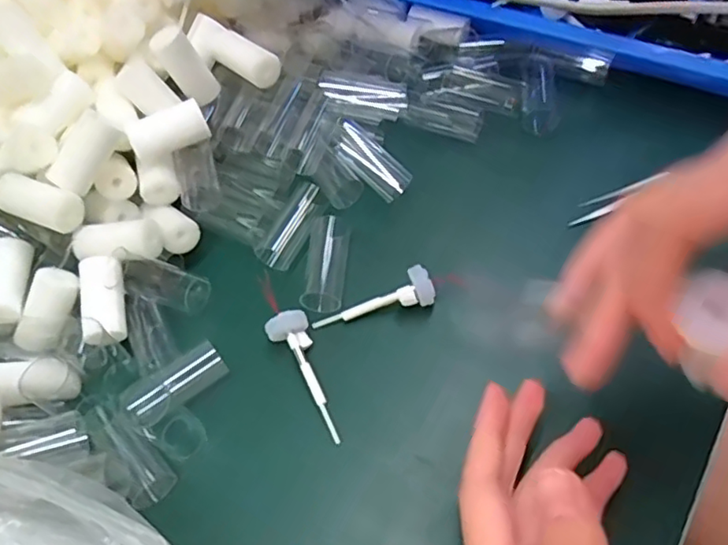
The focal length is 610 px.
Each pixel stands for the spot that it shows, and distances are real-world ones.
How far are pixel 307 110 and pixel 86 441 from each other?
220 mm

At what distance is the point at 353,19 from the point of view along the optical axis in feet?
1.290

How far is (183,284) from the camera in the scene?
318mm

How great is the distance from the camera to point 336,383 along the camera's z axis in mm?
295

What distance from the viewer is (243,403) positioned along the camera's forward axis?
0.296 meters

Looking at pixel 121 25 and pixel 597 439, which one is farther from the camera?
pixel 121 25

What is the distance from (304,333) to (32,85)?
18.9cm

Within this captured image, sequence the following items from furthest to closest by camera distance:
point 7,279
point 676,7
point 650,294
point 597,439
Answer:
point 676,7 > point 7,279 > point 597,439 > point 650,294

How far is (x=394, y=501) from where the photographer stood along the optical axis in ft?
0.875

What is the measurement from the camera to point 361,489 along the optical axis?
27.1 cm

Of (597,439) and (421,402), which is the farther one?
(421,402)

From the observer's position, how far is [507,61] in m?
0.392

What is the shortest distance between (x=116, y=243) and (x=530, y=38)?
0.917 ft

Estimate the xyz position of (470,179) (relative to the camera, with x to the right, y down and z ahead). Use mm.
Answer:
(62, -54, 356)

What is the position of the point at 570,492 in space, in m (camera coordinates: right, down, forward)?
(0.059, 0.063, 0.173)

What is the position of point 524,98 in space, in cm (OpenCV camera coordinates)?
(9.7, -10.6, 37.2)

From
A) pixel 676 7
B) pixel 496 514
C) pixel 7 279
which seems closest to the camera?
pixel 496 514

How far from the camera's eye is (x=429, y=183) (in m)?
0.355

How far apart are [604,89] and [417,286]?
0.192m

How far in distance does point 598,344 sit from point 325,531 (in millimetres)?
149

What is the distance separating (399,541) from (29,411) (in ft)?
0.592

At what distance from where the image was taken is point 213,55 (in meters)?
0.357

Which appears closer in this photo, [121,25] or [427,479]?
[427,479]
